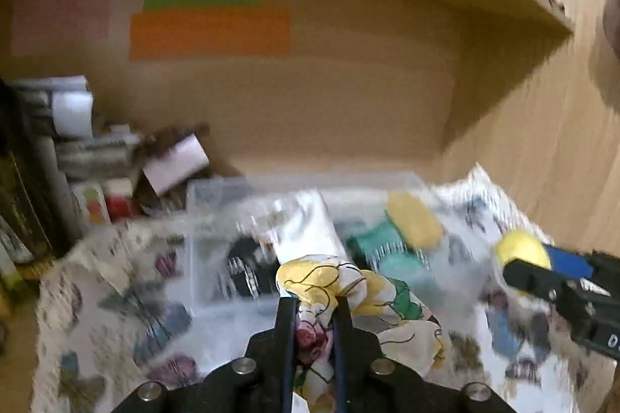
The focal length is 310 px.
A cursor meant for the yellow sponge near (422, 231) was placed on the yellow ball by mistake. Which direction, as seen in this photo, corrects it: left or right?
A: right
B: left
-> B
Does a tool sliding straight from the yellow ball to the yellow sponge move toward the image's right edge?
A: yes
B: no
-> B
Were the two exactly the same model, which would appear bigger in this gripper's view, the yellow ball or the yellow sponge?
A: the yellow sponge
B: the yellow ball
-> B
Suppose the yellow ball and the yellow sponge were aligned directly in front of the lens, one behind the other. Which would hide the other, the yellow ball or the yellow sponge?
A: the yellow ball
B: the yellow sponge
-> A
